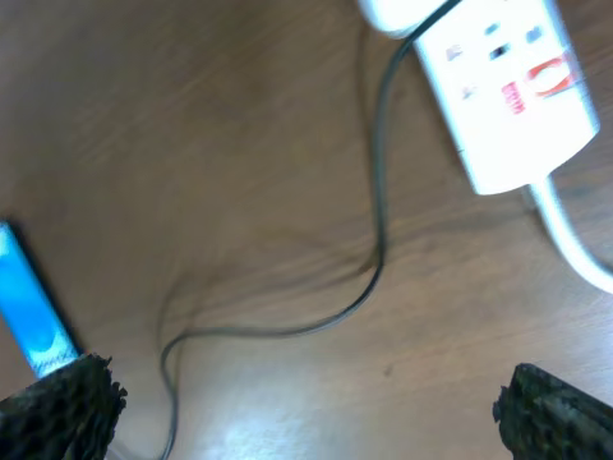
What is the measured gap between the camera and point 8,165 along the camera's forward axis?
0.403 metres

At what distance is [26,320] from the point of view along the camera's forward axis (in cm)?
43.1

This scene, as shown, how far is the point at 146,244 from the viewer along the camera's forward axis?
36.5 cm

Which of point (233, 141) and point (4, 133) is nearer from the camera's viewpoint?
point (233, 141)

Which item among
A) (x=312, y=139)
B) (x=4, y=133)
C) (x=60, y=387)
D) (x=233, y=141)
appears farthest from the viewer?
(x=4, y=133)

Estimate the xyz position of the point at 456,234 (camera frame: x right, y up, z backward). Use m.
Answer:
(0.099, -0.003, -0.272)

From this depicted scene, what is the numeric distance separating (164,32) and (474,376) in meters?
0.340

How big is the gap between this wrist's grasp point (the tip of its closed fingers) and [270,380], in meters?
0.275

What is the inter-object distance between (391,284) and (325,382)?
0.103 m

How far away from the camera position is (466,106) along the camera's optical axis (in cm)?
22.9

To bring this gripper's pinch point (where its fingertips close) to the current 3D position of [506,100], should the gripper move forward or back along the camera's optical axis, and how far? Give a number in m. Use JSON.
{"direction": "forward", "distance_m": 0.126}

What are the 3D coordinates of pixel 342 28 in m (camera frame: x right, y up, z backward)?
(0.024, 0.131, -0.268)

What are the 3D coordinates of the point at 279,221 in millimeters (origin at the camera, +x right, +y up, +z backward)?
(-20, 6, -315)

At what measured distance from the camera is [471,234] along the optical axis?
0.268m

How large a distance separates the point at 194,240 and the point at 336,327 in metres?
0.136

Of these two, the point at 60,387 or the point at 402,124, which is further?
the point at 402,124

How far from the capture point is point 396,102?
10.50 inches

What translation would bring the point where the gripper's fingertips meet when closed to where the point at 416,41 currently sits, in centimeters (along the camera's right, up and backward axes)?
(6.2, 14.2, -13.8)

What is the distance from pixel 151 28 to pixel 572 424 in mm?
350

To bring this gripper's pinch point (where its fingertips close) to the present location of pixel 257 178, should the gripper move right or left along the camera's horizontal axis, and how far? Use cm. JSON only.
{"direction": "left", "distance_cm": 3.8}

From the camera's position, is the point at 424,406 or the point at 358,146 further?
the point at 424,406

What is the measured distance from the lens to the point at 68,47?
0.347 m

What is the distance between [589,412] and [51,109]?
42.8 centimetres

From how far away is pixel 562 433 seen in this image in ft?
0.241

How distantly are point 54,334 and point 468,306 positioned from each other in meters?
0.394

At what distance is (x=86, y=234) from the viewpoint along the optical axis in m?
0.387

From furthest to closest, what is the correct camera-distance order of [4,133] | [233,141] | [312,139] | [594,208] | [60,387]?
[4,133] → [233,141] → [312,139] → [594,208] → [60,387]
